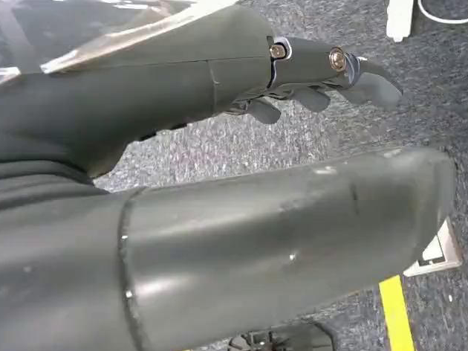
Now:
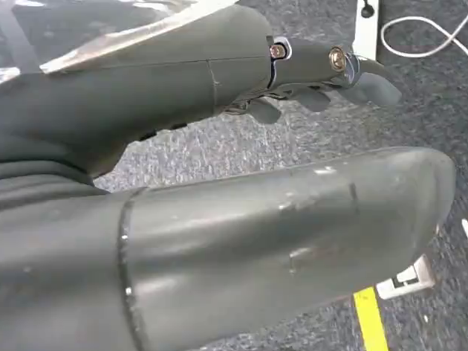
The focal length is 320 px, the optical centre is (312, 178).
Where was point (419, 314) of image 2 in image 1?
[443, 294]
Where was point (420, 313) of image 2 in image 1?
[444, 292]
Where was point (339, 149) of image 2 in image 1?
[367, 121]
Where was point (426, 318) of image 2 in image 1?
[450, 298]
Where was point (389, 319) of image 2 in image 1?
[412, 296]
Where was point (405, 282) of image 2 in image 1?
[431, 261]
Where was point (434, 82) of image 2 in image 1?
out of view
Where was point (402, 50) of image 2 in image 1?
[440, 15]
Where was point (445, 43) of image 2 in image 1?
out of view
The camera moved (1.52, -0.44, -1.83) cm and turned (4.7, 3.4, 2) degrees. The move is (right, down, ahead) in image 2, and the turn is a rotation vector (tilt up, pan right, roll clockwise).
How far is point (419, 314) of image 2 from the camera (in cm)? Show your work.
Same point in image 1: (443, 294)
Lens distortion: small
Corrected for the turn = (443, 294) rotated by (-4.7, -3.4, -2) degrees = (430, 317)
Parallax in x = 430 - 419 = 11 px
Pixels from centre = 430 - 312 = 118 px
Depth = (focal length × move right - pixels from centre × move ahead) / parallax = (320 × 1.52 - 118 × (-1.83)) / 11 = (486.4 - (-215.94)) / 11 = 702.34 / 11 = 63.8 cm
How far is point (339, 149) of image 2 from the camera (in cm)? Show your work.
Same point in image 1: (367, 121)
Lens distortion: small
Corrected for the turn = (367, 121) rotated by (-4.7, -3.4, -2) degrees = (346, 147)
Parallax in x = 346 - 339 = 7 px, too small to triangulate
Depth ≈ 79.1 cm
